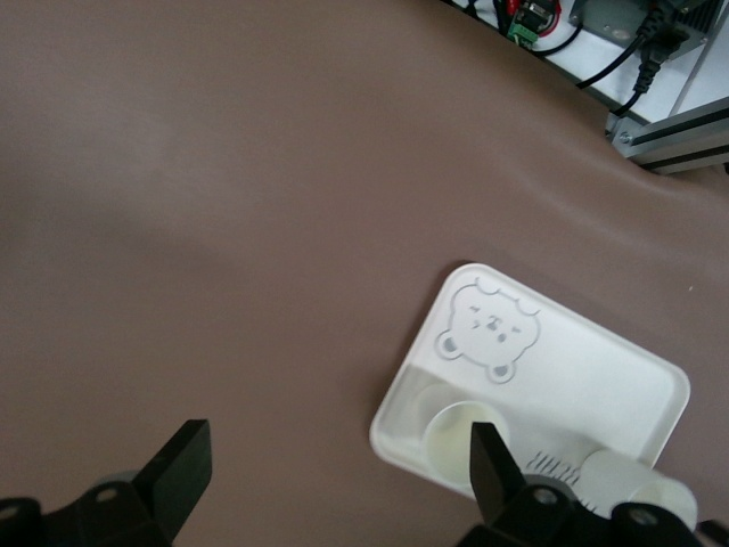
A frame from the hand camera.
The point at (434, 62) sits 434 mm from the camera.
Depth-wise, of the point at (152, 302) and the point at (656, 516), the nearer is the point at (656, 516).
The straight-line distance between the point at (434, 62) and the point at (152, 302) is 362 mm.
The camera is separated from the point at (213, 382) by 435 mm.
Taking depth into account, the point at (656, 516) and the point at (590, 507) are 472 mm apart.
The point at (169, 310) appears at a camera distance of 425 mm.
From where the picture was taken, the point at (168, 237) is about 419 mm away.
